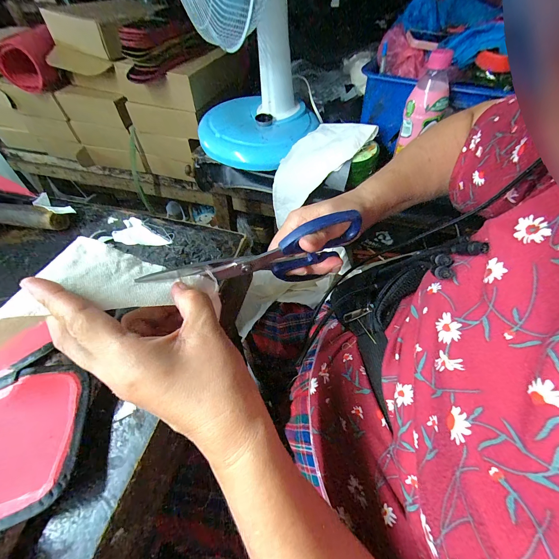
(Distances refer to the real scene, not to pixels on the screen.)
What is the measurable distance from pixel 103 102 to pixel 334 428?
0.931 m

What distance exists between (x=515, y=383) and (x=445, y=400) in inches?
1.50

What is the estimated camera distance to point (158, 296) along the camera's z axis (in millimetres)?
193

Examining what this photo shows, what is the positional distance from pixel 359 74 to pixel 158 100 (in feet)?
1.629

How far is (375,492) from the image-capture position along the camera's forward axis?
8.67 inches

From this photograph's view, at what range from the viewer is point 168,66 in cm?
64.6

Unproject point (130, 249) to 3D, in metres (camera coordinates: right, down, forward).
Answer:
(-0.179, -0.036, 0.320)

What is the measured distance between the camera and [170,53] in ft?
2.030

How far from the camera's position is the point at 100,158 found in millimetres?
921

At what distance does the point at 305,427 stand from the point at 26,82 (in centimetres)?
115.8

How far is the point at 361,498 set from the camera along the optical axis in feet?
0.740

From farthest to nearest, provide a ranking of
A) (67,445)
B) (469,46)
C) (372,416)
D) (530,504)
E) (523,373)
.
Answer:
(469,46) → (372,416) → (67,445) → (523,373) → (530,504)

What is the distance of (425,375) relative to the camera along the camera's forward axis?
7.67 inches

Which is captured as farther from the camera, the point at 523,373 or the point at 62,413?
the point at 62,413

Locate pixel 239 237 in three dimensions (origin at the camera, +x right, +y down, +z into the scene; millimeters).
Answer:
(-51, -53, 338)

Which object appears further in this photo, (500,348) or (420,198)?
(420,198)

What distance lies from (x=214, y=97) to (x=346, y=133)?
1.338ft

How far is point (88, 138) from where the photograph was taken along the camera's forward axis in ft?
2.778

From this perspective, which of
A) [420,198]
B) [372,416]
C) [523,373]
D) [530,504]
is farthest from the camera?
[420,198]

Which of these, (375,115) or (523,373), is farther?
(375,115)

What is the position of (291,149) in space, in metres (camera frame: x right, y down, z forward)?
(0.026, -0.270, 0.553)

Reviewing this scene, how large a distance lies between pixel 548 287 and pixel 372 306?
6.10 inches

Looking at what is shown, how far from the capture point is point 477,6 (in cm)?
55.1
